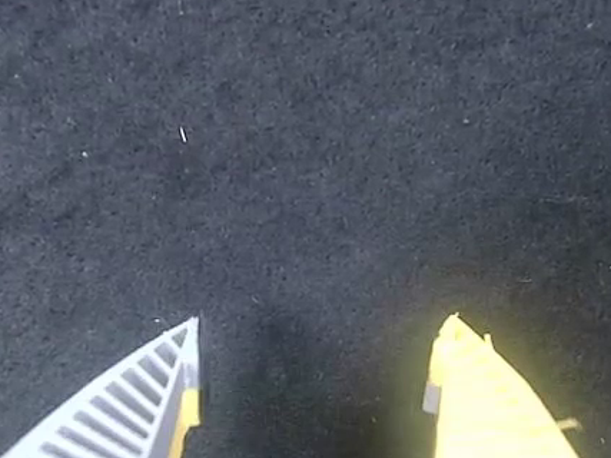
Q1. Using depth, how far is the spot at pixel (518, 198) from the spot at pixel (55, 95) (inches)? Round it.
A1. ~4 inches.

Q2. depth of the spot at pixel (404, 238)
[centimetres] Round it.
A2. ~15 centimetres.

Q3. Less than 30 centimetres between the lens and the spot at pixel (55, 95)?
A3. Yes.

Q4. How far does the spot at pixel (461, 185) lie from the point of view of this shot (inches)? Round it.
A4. ~6 inches.

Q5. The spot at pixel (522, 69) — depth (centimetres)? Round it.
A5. ~15 centimetres.

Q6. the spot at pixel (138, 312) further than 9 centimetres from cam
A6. Yes.

